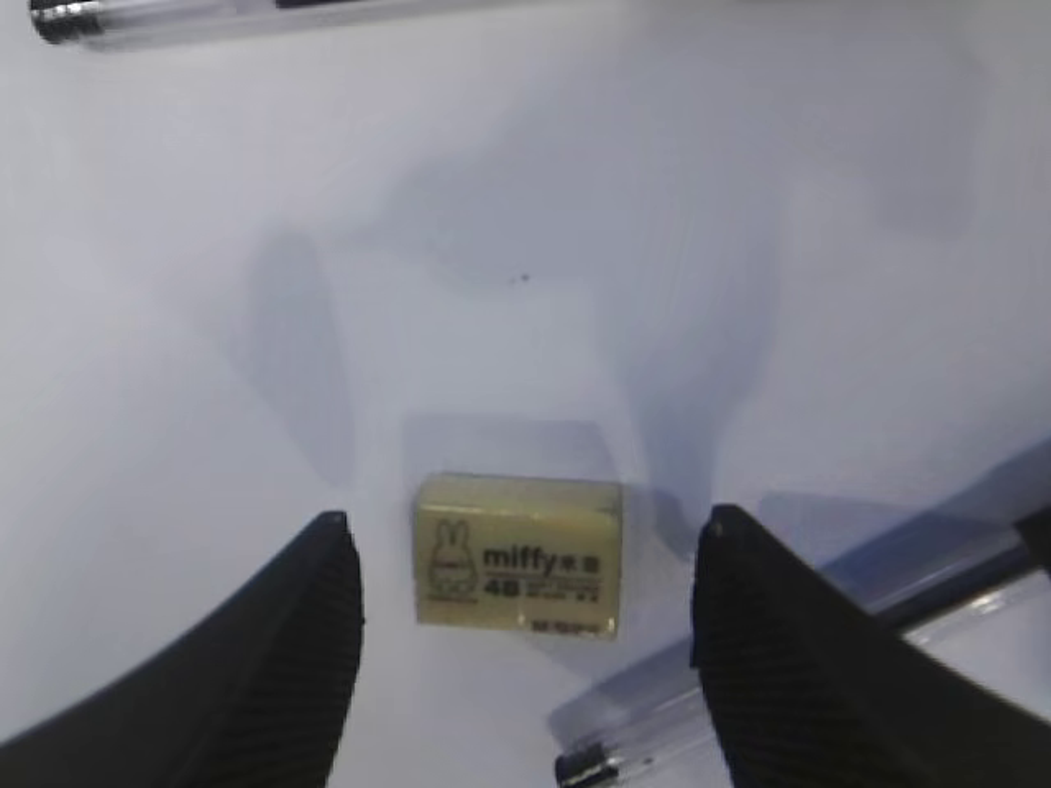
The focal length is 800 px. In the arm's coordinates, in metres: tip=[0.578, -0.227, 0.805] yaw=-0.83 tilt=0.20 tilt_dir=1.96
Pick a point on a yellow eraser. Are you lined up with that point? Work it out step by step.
Yellow eraser: at (518, 552)
Going straight down, the gripper lands at: (522, 528)
Gap right in the image ≈ -0.001 m
Gap up in the image ≈ -0.004 m
Image right, in the arm's axes = (cos(yaw), sin(yaw)) = (cos(-0.83), sin(-0.83)) = (0.675, -0.738)
Image up, in the arm's axes = (-sin(yaw), cos(yaw)) = (0.738, 0.675)
Move = gap right × image right + gap up × image up = -0.001 × (0.675, -0.738) + (-0.004) × (0.738, 0.675) = (-0.004, -0.002) m
Target = tip + move = (0.578, -0.227) + (-0.004, -0.002) = (0.574, -0.229) m
Distance to move = √((-0.004)² + (-0.002)²) = 0.004 m
Lined up (within 0.02 m)? 0.004 < 0.02, so yes
